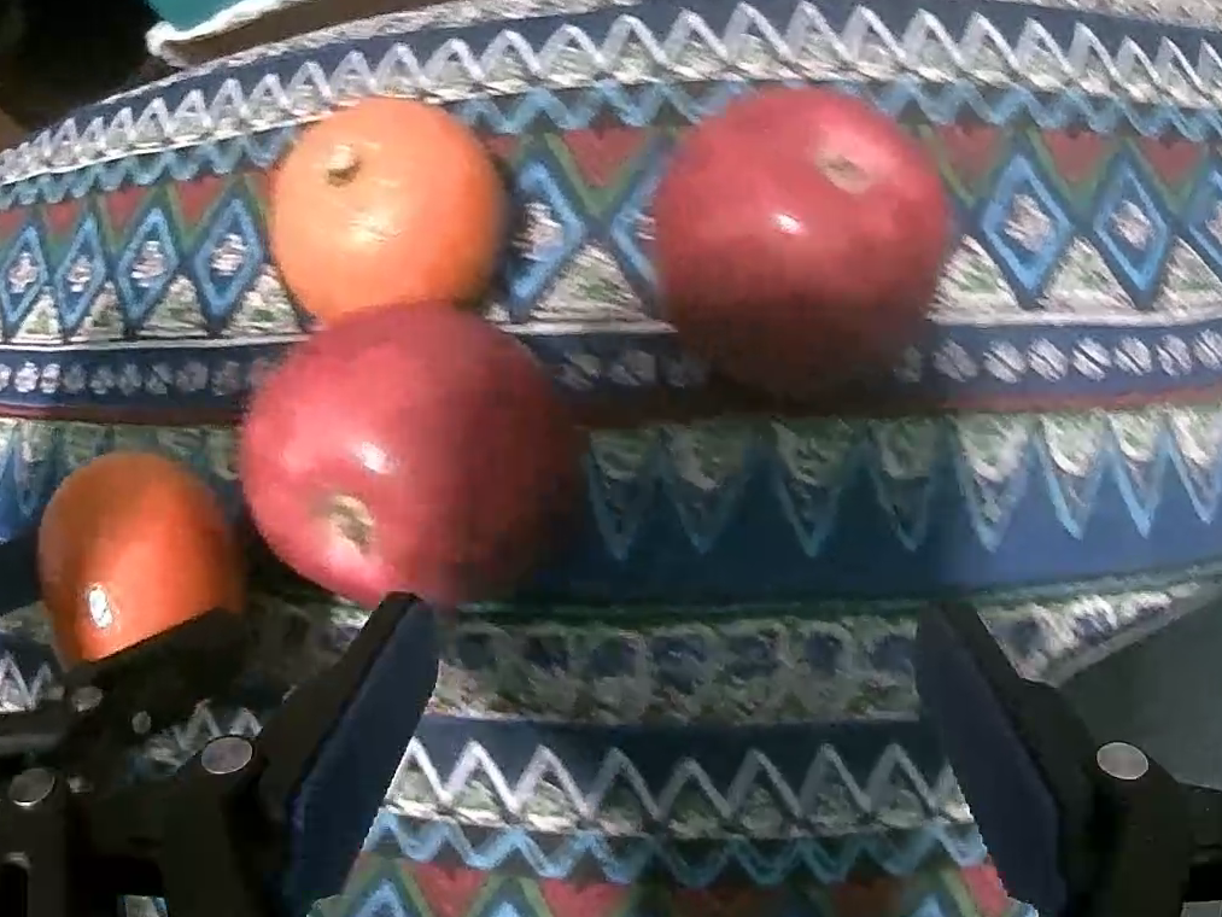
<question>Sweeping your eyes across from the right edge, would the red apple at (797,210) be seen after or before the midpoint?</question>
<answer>Before</answer>
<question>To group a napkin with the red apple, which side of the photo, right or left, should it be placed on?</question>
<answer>Right</answer>
